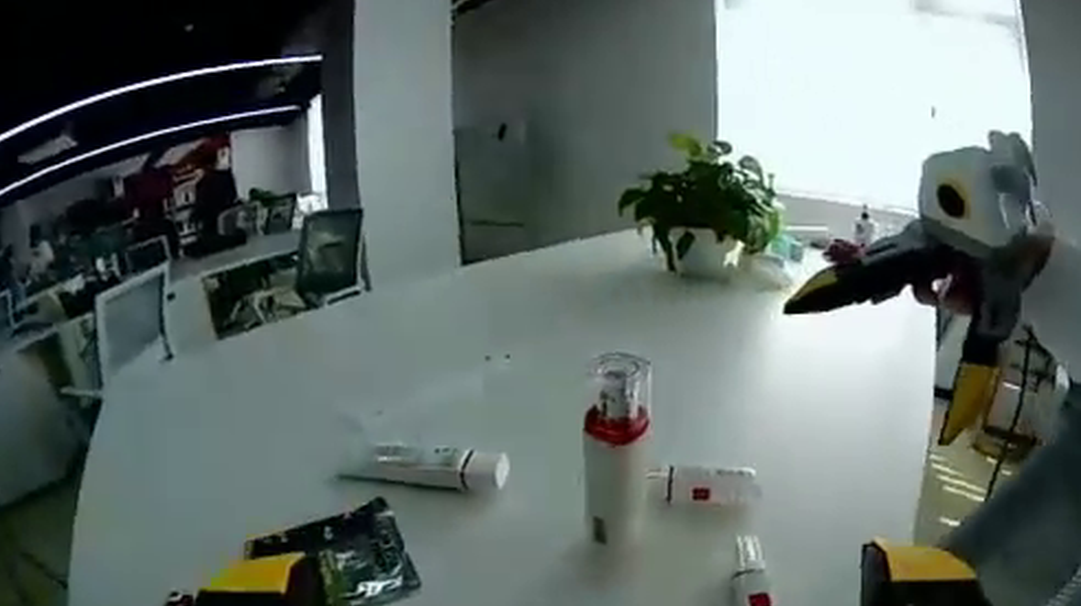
- If the camera fired its flash, would the white bottle at (x=616, y=418) catch more of that light than the potted plant? Answer in JSON.
- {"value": "yes"}
- If a printer prints this photo starting from its top edge, which of the potted plant or the white bottle at (x=616, y=418) gets printed first? Answer in JSON.
- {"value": "the potted plant"}
- Leaving out the nearer of the potted plant and the white bottle at (x=616, y=418) to the camera, is the white bottle at (x=616, y=418) the one left? Answer in JSON.
- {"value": "no"}
- If the photo were flipped upside down, which of the white bottle at (x=616, y=418) or the potted plant would end up nearer the top edge? Answer in JSON.
- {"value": "the white bottle"}
